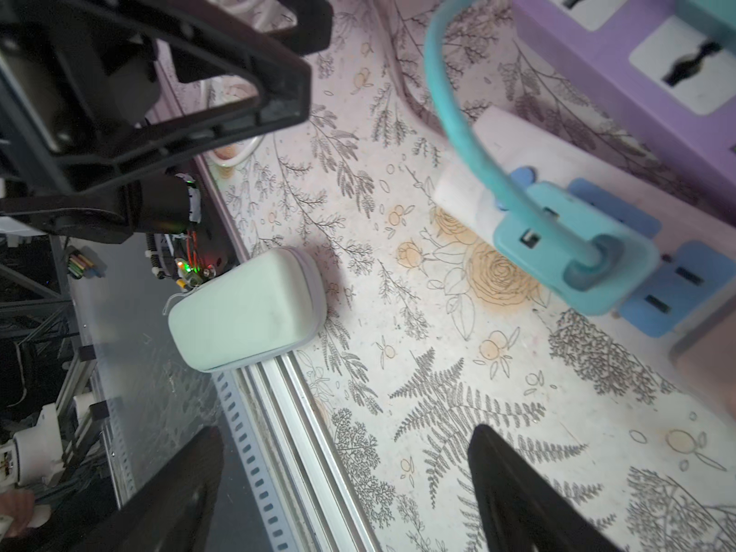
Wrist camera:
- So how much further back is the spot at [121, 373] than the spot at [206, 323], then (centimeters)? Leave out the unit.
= 25
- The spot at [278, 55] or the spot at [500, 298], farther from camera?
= spot at [500, 298]
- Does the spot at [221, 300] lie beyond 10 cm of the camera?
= Yes
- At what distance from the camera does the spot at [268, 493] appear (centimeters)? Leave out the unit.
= 30
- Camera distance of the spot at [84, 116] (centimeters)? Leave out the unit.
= 8
